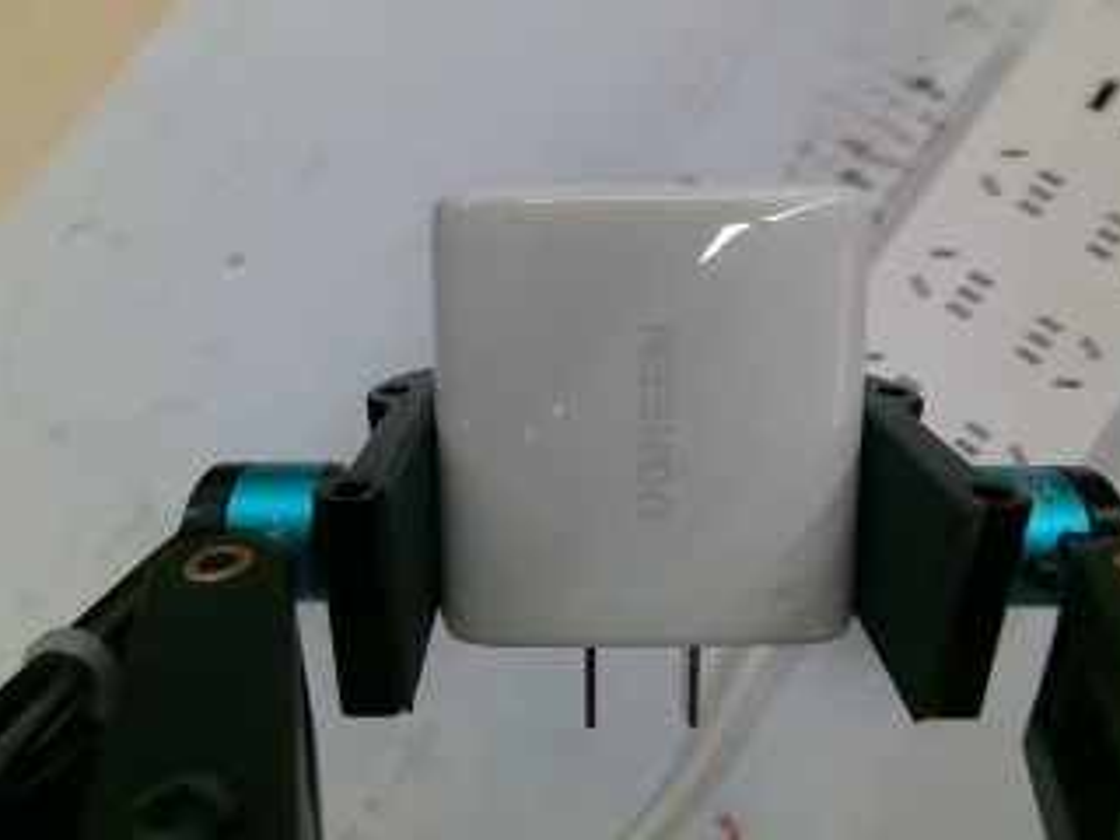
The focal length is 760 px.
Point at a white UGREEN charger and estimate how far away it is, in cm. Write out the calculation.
Position in the image: (652, 309)
Edges: (651, 190), (651, 642)
Apparent span = 642 - 190 = 452 px
Physical span ≈ 5.4 cm
Distance = focal length × physical span / apparent span = 760 × 5.4 / 452 = 9.1 cm
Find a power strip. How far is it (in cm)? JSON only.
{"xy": [1044, 267], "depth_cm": 24.1}
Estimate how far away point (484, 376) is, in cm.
9.0
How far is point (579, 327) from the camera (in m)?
0.089
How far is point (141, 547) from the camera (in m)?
0.275
